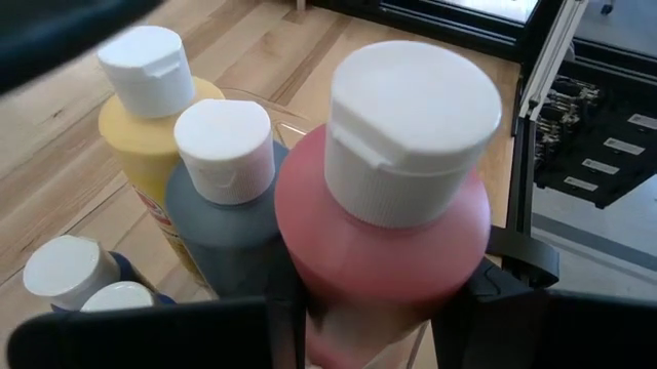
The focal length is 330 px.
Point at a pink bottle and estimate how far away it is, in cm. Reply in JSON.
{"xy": [384, 210], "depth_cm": 6.1}
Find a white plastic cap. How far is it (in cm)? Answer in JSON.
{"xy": [222, 131], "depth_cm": 9.6}
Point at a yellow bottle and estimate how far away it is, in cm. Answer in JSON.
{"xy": [142, 57], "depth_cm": 10.9}
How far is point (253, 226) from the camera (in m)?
0.106
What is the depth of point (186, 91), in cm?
12.1
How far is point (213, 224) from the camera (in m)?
0.106
